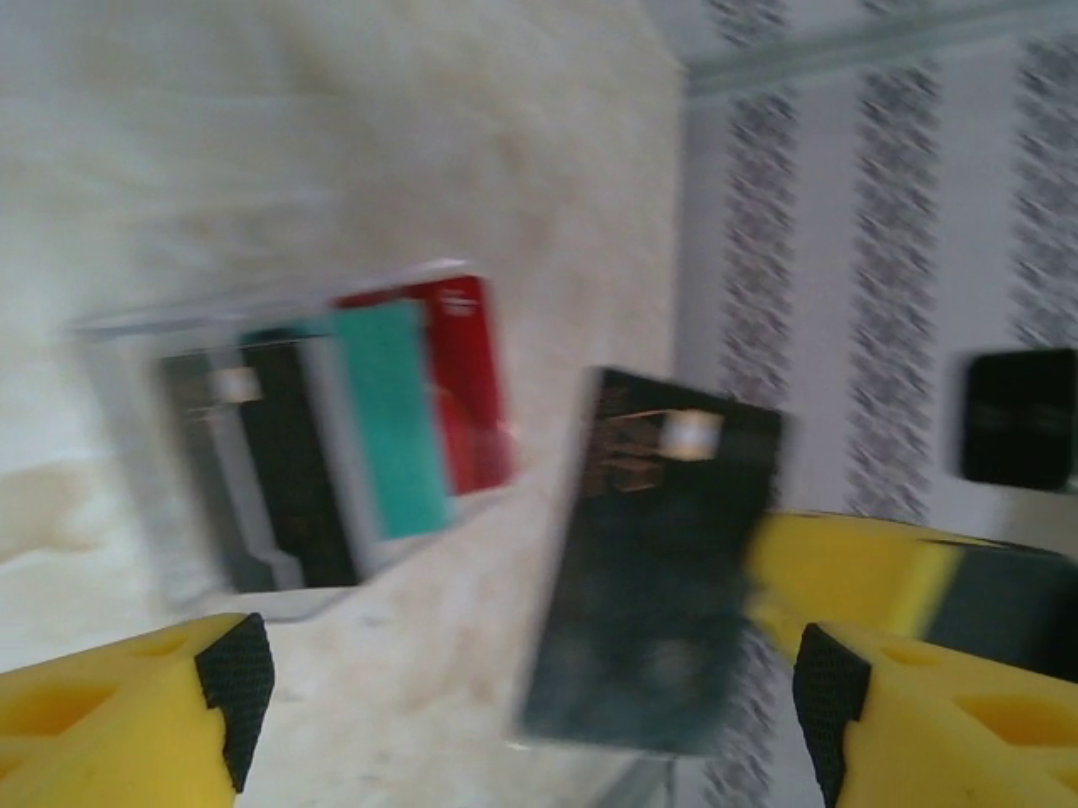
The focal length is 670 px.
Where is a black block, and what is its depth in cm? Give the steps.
Location: (1021, 416)
Opposite edges: (1018, 350), (1018, 487)
Apparent size = 487 - 350 = 137 px
Actual size ≈ 4.0 cm
Depth = focal length × actual size / apparent size = 670 × 4.0 / 137 = 19.6 cm
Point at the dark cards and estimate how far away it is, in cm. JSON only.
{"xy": [280, 480], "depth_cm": 21.1}
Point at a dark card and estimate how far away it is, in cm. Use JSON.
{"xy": [651, 581], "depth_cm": 15.1}
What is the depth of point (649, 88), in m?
0.620
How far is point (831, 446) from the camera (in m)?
0.675
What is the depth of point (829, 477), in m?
0.673
